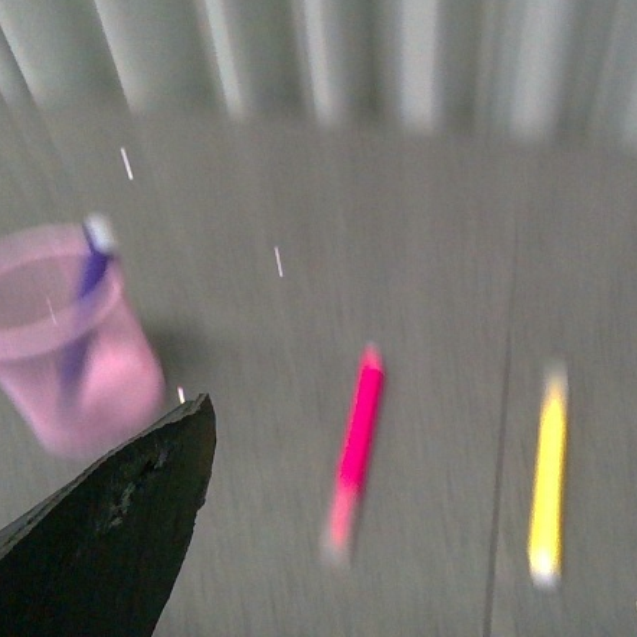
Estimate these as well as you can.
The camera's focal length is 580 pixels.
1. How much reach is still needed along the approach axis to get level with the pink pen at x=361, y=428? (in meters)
Around 0.174 m.
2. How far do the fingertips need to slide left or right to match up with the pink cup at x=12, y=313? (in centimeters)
22.9 cm left.
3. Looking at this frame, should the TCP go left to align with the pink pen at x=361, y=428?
Yes.
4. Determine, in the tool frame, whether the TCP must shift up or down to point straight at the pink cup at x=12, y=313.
Down.
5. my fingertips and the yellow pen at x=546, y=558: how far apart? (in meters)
Around 0.217 m.
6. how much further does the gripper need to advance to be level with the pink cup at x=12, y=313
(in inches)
Around 7.8 in.
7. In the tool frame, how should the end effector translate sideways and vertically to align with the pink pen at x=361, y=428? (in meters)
0.032 m left and 0.162 m down.
